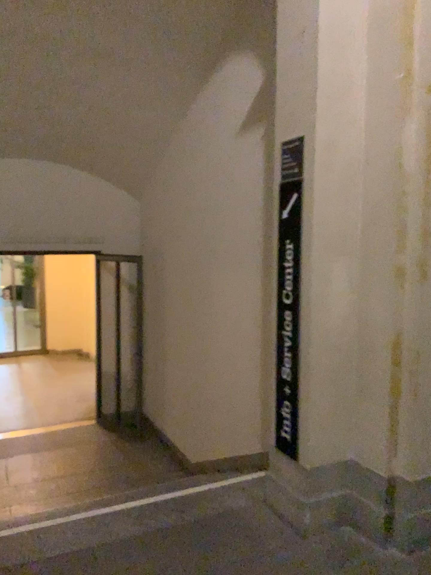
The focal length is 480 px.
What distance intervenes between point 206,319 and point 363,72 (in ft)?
8.45

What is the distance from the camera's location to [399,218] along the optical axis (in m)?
2.34

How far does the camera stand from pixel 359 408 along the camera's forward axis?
8.40ft

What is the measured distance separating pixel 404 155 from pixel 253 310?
1.69 metres

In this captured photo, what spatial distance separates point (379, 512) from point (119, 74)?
4.07 m

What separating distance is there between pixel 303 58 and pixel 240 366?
91.7 inches

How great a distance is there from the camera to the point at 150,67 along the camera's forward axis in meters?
4.35

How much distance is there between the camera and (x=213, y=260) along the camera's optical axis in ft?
14.1

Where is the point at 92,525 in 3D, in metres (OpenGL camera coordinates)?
(-0.67, -1.30, -2.62)

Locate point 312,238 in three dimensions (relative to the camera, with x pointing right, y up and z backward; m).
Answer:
(0.48, 0.24, -2.44)

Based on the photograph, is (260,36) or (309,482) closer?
(309,482)

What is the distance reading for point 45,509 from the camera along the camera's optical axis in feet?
11.9

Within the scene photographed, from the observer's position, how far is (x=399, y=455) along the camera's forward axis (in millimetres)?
2426

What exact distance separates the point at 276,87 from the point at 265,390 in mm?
2053

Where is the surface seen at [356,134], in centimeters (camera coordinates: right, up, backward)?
(72, 77, -249)

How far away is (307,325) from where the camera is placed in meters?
2.47

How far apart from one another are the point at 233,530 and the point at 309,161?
6.44ft

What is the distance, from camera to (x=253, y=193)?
3629 millimetres

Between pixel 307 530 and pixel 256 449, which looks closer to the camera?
pixel 307 530

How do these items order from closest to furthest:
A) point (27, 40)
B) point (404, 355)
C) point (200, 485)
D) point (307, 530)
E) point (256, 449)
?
1. point (404, 355)
2. point (307, 530)
3. point (200, 485)
4. point (256, 449)
5. point (27, 40)

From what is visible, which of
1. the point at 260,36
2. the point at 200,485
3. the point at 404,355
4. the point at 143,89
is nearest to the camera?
the point at 404,355

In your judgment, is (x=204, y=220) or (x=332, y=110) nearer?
(x=332, y=110)

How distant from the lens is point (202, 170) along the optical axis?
446 cm
